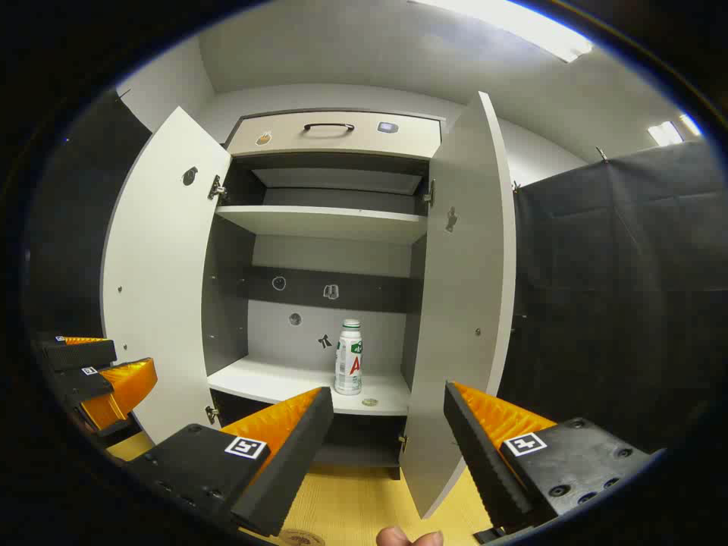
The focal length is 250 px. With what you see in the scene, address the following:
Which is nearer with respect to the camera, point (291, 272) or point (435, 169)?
point (435, 169)

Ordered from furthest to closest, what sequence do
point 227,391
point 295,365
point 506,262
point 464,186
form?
1. point 295,365
2. point 227,391
3. point 464,186
4. point 506,262

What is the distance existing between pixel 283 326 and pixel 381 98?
7.213 ft

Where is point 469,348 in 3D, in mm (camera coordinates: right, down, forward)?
(114, 94, 236)

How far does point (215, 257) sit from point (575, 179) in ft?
4.72

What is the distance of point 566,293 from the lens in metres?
0.76

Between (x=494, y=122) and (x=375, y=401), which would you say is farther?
(x=375, y=401)

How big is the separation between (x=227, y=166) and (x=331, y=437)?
843mm

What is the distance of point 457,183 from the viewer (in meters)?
0.31

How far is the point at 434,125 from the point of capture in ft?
1.58

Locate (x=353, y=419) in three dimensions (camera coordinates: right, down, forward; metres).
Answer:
(-0.045, 0.548, 0.668)

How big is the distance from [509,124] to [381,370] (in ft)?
8.84

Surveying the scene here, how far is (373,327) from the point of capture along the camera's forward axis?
72.4cm

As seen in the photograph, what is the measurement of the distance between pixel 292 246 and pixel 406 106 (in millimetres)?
1936

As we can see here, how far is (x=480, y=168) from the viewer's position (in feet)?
0.78

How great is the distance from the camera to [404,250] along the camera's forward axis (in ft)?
2.45

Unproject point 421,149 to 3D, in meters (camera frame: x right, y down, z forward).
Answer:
(0.120, -0.311, 0.461)

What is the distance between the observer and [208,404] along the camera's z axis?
38.2cm

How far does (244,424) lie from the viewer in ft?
0.28

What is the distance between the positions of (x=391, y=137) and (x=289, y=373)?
0.72 meters

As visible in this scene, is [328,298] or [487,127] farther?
[328,298]

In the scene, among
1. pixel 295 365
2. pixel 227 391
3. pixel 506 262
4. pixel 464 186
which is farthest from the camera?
pixel 295 365

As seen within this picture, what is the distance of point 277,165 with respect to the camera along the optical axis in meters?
0.52
